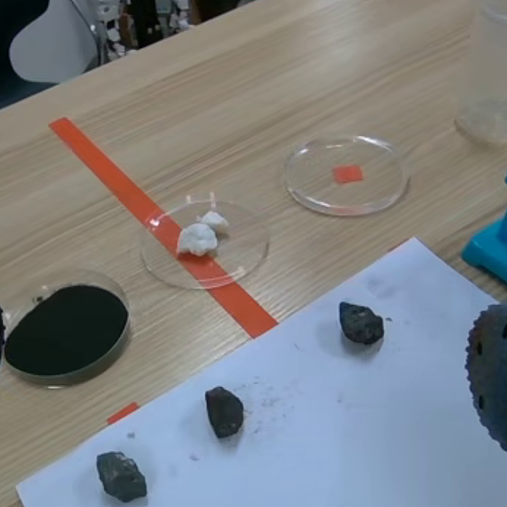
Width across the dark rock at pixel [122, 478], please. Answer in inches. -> about 0.8 in
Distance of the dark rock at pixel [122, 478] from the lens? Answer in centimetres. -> about 28.7 cm
